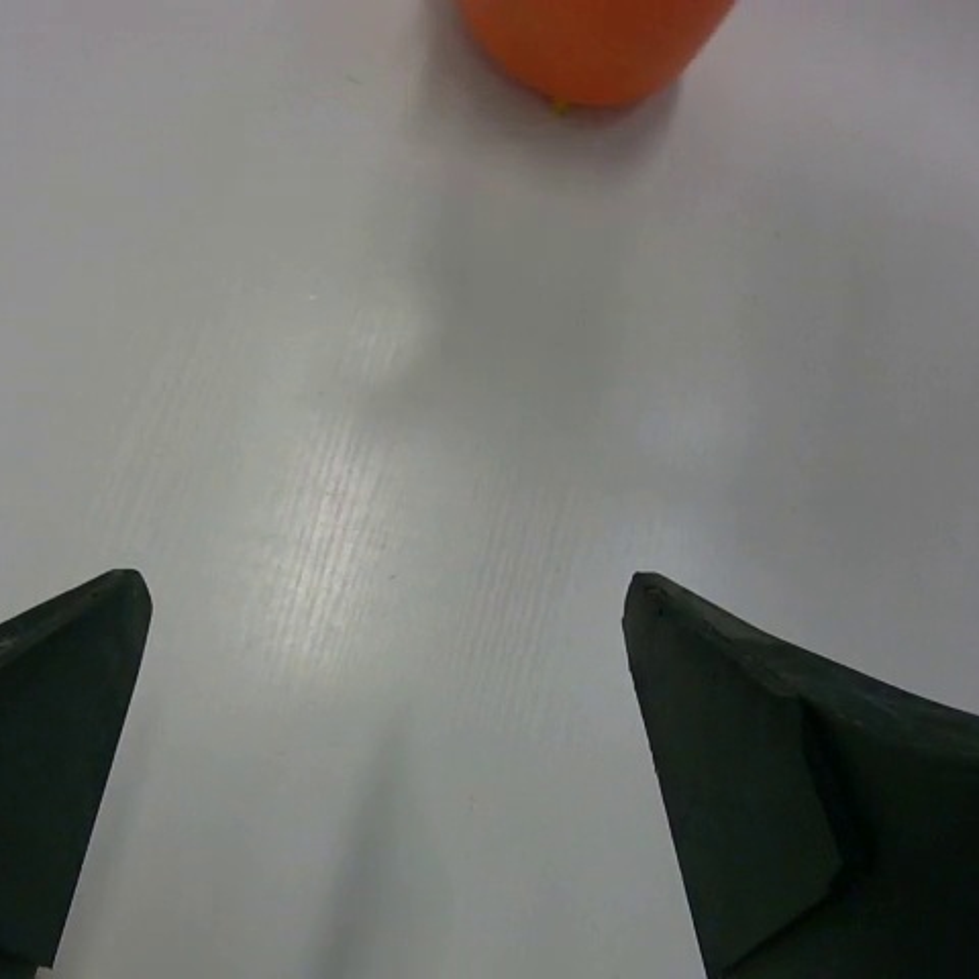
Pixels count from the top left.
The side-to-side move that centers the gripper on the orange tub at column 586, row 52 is 9 cm right.
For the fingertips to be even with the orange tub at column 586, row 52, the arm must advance 32 cm.
